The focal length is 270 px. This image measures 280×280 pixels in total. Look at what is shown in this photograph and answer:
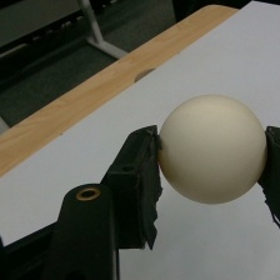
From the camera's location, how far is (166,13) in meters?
1.970

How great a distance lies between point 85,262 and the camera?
0.175ft

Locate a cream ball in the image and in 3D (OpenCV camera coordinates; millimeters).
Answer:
(213,148), at (20, 2, 73)

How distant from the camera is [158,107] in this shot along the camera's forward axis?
323 millimetres

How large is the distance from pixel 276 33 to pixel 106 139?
0.958 ft

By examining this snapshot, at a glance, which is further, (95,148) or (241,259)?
(95,148)

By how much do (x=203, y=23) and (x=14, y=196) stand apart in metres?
0.408

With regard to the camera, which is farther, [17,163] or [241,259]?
[17,163]

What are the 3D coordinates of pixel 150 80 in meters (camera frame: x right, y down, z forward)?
(0.015, -0.079, 0.363)

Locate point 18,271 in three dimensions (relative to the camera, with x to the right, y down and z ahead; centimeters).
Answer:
(-2.8, 3.1, 6.9)

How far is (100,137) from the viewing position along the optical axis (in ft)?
1.025

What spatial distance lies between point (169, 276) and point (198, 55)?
0.962ft

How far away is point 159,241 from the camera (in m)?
0.215

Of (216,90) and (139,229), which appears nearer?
(139,229)

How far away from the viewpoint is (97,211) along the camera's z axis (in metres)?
0.067

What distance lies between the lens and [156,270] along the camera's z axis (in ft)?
0.661

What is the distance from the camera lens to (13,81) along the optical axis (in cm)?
175.0

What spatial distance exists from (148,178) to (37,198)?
22.3cm
